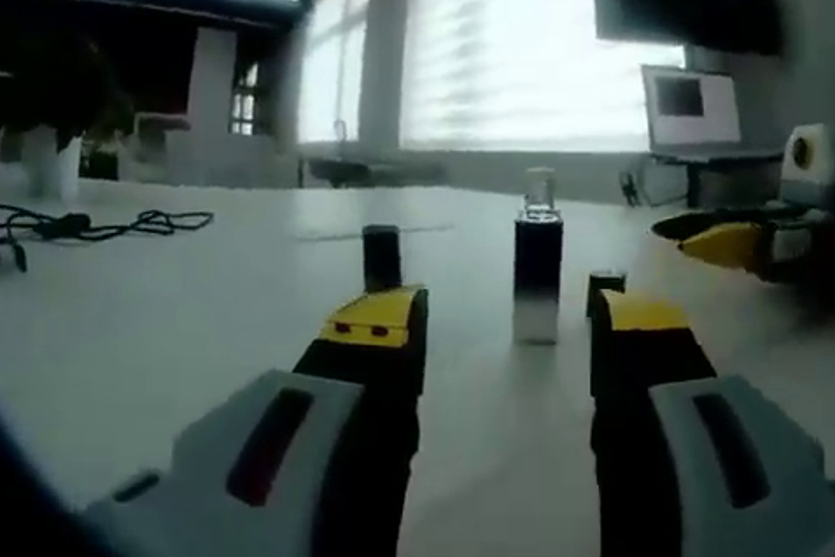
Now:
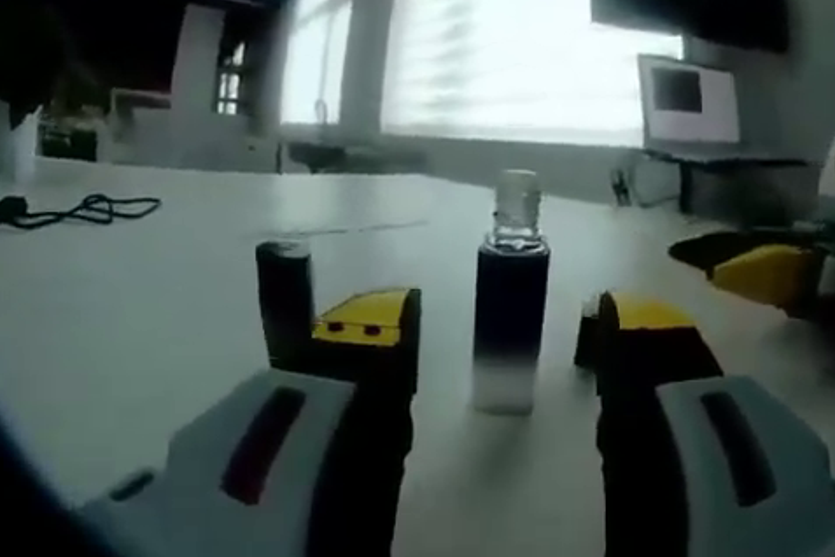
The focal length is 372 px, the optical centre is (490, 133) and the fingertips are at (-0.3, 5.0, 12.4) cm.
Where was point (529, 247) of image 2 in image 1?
[548, 218]
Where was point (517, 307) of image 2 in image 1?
[540, 262]
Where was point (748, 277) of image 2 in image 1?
[715, 248]
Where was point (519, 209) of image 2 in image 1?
[539, 192]
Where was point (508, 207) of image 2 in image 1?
[530, 191]
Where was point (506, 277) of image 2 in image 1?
[532, 241]
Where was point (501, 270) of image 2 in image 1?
[528, 236]
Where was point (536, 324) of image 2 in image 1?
[555, 282]
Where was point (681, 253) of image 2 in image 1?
[662, 230]
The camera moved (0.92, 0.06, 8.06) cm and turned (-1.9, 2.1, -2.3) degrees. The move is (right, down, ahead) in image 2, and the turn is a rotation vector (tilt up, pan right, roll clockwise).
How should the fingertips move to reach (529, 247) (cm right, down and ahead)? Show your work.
Same point in image 1: (548, 218)
Lens distortion: small
With the camera's turn undone = (548, 218) rotated by (1.9, -2.1, 2.3) degrees = (531, 207)
Parallax in y = 207 − 247 = -40 px
Pixels from centre = 207 − 133 = 74 px
Depth = (focal length × move down − pixels from centre × move ahead) / parallax = (372 × 0.06 − 74 × 8.06) / (-40) = (22.32 − 596.44) / (-40) = -574.12 / (-40) = 14.4 cm
Right of the camera ≈ 1.5 cm
Down from the camera ≈ 4.6 cm
From the fingertips = (right, down, depth) − fingertips = (1.5, 4.6, 14.4) − (-0.3, 5.0, 12.4) = (1.8, -0.4, 2.0) cm
Between the fingers? no
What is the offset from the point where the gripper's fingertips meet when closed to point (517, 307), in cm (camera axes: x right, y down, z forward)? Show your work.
Same point in image 1: (540, 262)
Lens distortion: too large to triangulate
Estimated depth ≈ 13.8 cm
Right of the camera ≈ 1.1 cm
Down from the camera ≈ 7.0 cm
From the fingertips = (right, down, depth) − fingertips = (1.1, 7.0, 13.8) − (-0.3, 5.0, 12.4) = (1.4, 2.0, 1.4) cm
Between the fingers? no
